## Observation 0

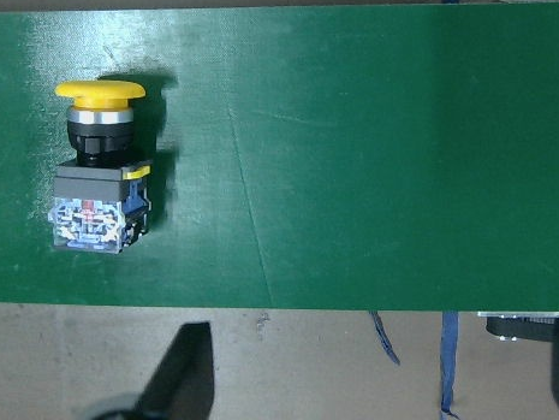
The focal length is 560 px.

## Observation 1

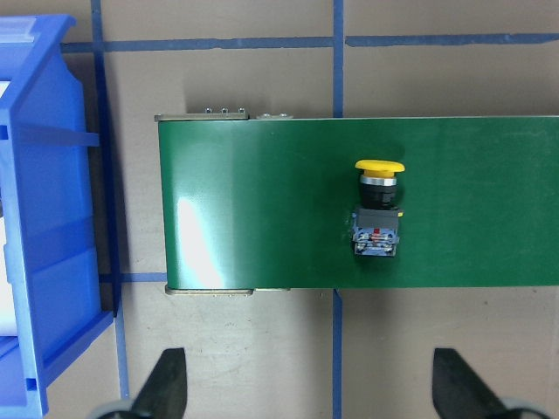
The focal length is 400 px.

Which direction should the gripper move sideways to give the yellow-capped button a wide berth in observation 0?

Right

